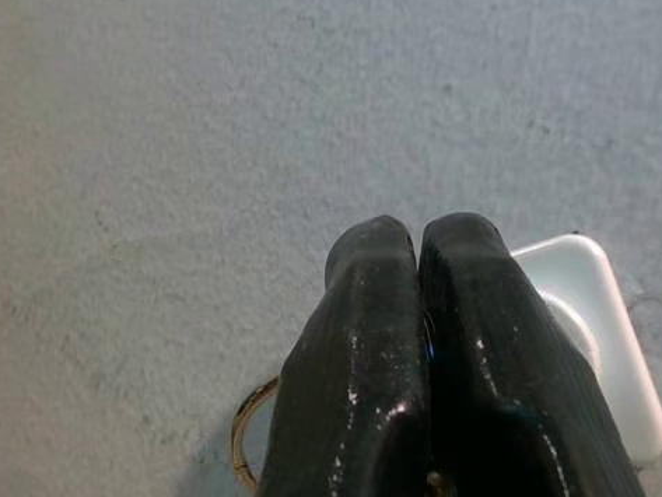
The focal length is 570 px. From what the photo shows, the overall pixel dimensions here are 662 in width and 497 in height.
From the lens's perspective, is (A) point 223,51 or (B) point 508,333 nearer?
(B) point 508,333

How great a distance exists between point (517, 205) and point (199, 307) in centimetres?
9.4

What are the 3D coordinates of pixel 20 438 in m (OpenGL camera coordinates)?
(-0.104, -0.064, -0.201)

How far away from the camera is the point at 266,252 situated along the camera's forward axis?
0.156m

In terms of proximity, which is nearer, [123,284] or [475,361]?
[475,361]

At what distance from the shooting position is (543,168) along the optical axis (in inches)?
4.63

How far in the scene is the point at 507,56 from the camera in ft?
0.406

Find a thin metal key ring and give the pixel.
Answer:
(252, 436)

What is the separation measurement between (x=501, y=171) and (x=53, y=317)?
159 millimetres

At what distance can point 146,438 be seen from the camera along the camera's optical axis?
17.1 cm

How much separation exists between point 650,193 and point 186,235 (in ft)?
0.410

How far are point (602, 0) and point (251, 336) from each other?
11.7cm

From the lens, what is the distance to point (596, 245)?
10.7 centimetres

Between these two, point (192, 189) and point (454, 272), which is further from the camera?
point (192, 189)

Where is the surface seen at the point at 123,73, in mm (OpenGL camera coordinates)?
(-72, 61, -199)

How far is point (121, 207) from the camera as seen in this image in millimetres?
190

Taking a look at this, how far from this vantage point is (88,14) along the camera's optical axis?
21.4cm

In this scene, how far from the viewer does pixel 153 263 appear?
17.9 cm

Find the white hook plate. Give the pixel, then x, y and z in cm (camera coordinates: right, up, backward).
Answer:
(599, 343), at (5.0, -1.8, -10.3)
